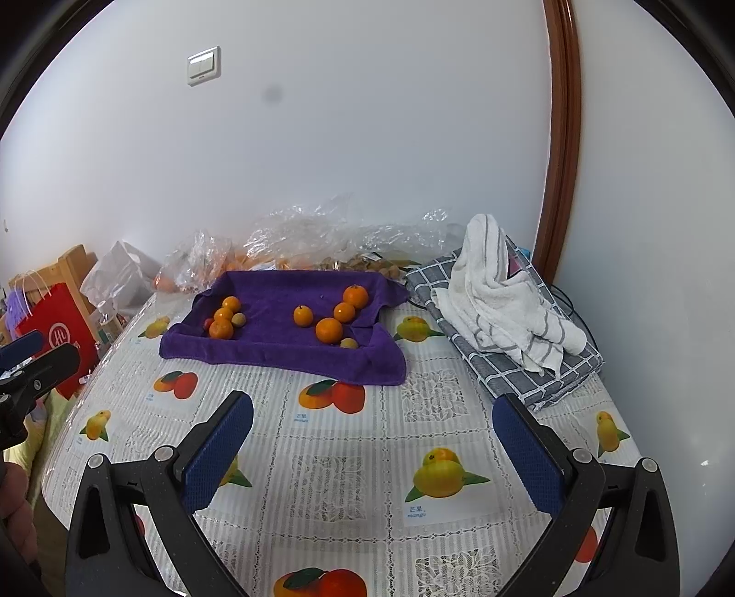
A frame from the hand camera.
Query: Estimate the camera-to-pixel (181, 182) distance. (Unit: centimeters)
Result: 52.3 cm
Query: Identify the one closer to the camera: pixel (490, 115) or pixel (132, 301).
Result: pixel (490, 115)
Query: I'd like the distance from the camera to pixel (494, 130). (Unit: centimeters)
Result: 46.7 cm
